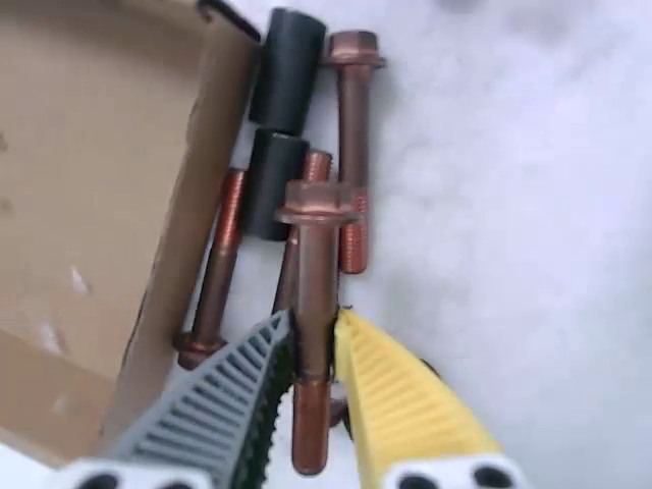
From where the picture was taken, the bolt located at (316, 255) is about 4.6 inches away.
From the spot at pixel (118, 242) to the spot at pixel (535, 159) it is 6.2 inches.
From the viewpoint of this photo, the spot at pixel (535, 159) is 6.0 inches away.
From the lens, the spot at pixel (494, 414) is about 6.6 inches away.
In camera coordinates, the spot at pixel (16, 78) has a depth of 7.2 inches.
